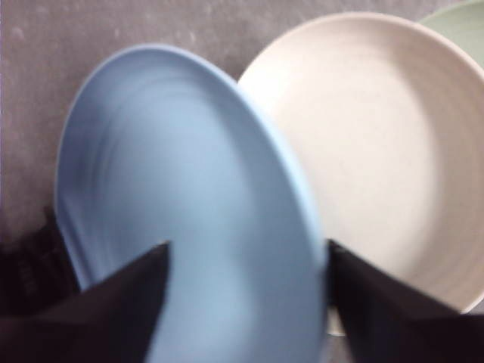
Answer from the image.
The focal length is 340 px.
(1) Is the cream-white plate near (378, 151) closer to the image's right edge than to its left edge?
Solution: yes
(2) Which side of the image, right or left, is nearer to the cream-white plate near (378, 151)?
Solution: right
